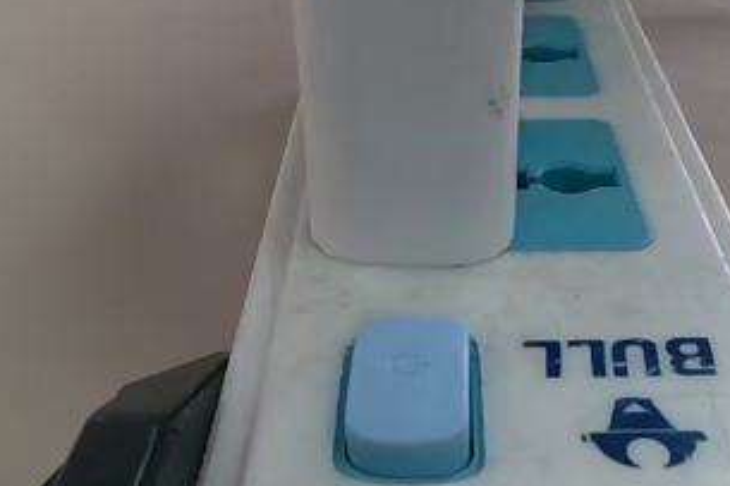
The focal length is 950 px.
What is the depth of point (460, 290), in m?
0.100
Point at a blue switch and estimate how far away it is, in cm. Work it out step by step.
Pixel: (408, 398)
Opposite edges: (341, 398), (477, 398)
Span in the image = 477 - 341 = 136 px
Actual span: about 1.2 cm
Depth = focal length * actual span / span in the image = 950 * 1.2 / 136 = 8.4 cm
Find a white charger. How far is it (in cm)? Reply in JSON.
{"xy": [408, 5], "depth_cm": 8.6}
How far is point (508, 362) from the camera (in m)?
0.091
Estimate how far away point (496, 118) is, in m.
0.095
